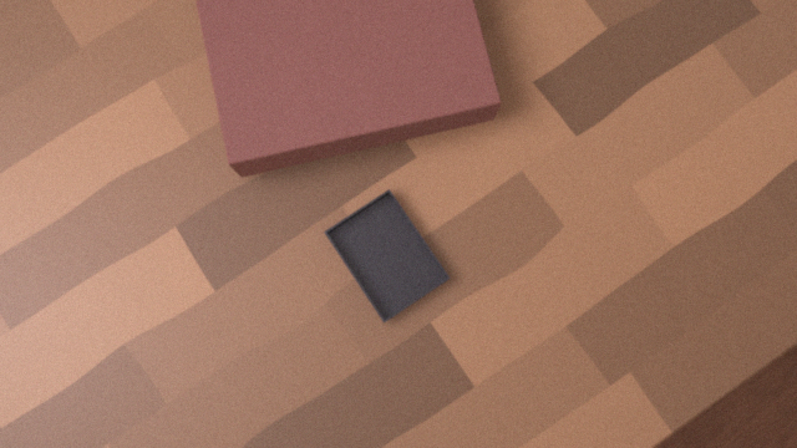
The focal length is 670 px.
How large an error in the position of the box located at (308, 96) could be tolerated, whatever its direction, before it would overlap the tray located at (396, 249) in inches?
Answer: ~1.4 in.
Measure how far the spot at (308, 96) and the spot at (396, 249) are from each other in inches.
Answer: ~5.1 in.
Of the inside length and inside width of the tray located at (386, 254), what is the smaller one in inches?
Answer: ~2.2 in.
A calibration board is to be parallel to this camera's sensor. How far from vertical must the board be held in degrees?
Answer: ~81°.
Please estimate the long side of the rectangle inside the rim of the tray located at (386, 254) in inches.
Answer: ~3.0 in.
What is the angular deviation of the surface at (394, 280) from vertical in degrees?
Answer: ~90°.
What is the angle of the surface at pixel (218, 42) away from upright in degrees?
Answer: ~90°.
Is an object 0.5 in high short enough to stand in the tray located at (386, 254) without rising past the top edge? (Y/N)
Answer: N.
